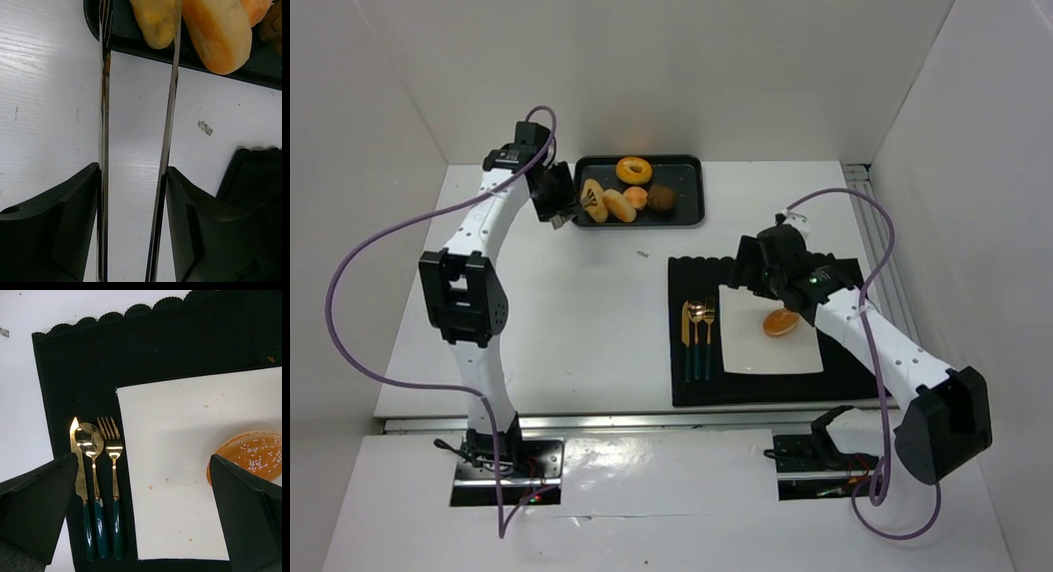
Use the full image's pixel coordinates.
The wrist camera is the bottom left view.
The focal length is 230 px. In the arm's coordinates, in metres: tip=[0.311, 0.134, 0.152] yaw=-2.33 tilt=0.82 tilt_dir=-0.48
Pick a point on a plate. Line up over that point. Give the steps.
Plate: pixel (181, 483)
Spot straight below the gripper: (176, 437)
Offset right in the picture ≈ 0.006 m
Offset up in the picture ≈ -0.055 m
Picture right, in the arm's axes = (cos(yaw), sin(yaw)) = (cos(-2.33), sin(-2.33)) = (-0.688, -0.725)
Picture up, in the arm's axes = (-sin(yaw), cos(yaw)) = (0.725, -0.688)
Move = offset right * picture right + offset up * picture up = 0.006 * (-0.688, -0.725) + (-0.055) * (0.725, -0.688) = (-0.044, 0.033) m
New position = tip + move = (0.311, 0.134) + (-0.044, 0.033) = (0.267, 0.167) m
Length of the move = sqrt((-0.044)^2 + 0.033^2) = 0.055 m
Already lined up (within 0.02 m)? 0.055 >= 0.02, so no
